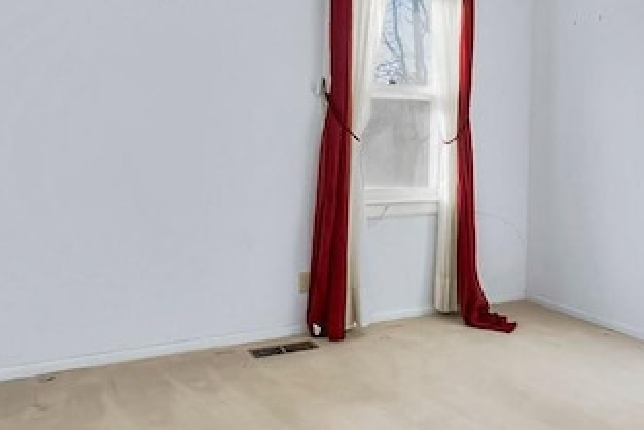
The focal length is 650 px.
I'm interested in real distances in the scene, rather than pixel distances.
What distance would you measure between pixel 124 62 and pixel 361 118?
118 cm

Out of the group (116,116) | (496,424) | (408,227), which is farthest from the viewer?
(408,227)

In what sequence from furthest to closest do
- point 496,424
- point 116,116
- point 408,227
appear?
point 408,227 → point 116,116 → point 496,424

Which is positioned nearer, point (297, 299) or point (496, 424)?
point (496, 424)

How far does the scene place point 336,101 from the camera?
3.41 m

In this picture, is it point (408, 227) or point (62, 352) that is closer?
point (62, 352)

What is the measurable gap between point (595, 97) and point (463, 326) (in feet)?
4.97

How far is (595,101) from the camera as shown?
11.7ft

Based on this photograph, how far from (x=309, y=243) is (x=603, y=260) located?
1.67m

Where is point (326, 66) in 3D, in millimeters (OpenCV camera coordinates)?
(27, -783, 3418)

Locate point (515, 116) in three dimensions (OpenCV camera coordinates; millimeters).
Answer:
(1246, -632, 4047)

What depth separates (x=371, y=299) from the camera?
3.78 meters

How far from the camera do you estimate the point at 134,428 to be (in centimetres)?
258

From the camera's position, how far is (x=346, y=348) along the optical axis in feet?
11.1

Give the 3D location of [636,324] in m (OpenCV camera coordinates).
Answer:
(1.70, 0.59, 3.41)

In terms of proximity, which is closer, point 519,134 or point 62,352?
point 62,352

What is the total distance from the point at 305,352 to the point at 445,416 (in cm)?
94

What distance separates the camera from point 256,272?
3461 millimetres

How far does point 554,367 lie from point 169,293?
184 centimetres

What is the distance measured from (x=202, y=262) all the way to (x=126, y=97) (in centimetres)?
86

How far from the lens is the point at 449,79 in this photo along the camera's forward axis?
3727 mm

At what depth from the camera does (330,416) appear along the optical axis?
8.58 ft

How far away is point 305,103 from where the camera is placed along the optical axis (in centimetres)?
344
